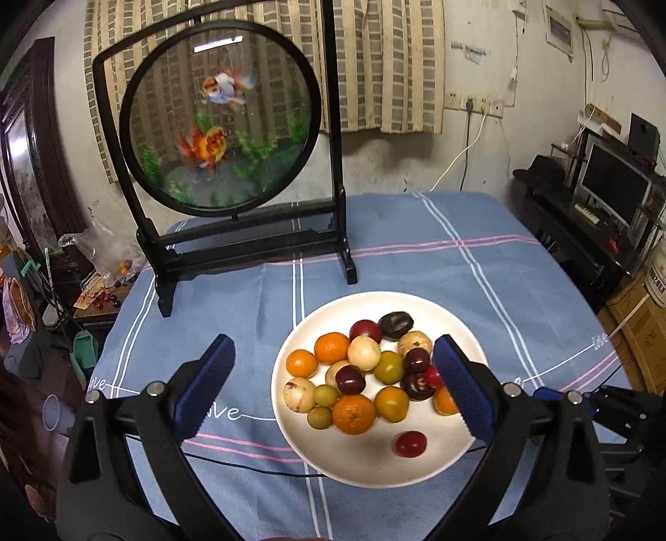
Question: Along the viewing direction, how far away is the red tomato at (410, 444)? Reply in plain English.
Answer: It's 19.8 cm away.

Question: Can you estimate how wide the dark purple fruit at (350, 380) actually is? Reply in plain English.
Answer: It's about 2.9 cm across.

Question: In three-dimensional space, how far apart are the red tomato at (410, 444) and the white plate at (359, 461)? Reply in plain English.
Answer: roughly 5.7 cm

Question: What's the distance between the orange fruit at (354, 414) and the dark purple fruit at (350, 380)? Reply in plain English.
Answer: Looks like 3.6 cm.

